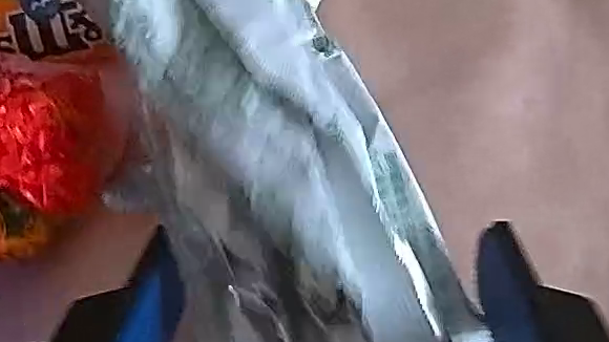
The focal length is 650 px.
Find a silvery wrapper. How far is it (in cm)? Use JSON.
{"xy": [301, 227], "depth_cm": 9.7}
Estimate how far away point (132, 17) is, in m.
0.122
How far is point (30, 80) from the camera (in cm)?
13.2
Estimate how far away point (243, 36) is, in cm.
11.7
